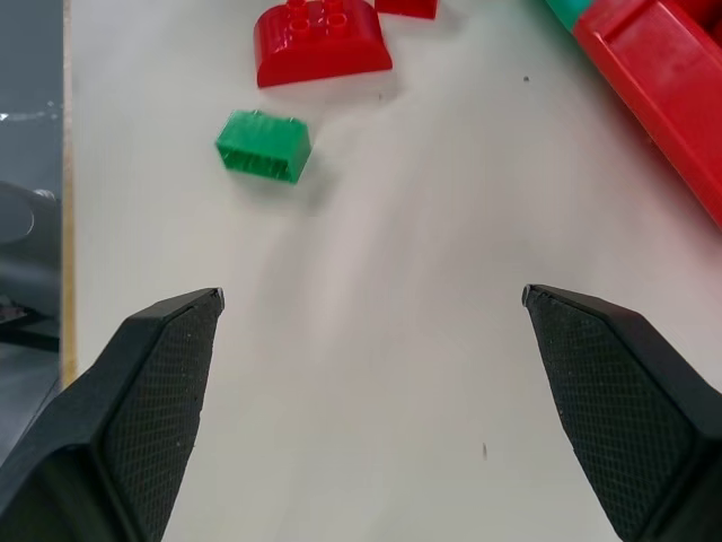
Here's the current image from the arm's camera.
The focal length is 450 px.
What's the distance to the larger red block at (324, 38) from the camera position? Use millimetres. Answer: 193 mm
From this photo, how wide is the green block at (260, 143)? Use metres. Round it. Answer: 0.02 m
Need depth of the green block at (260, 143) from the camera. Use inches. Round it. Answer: 7 in
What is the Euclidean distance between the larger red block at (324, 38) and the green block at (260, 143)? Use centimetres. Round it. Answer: 6 cm
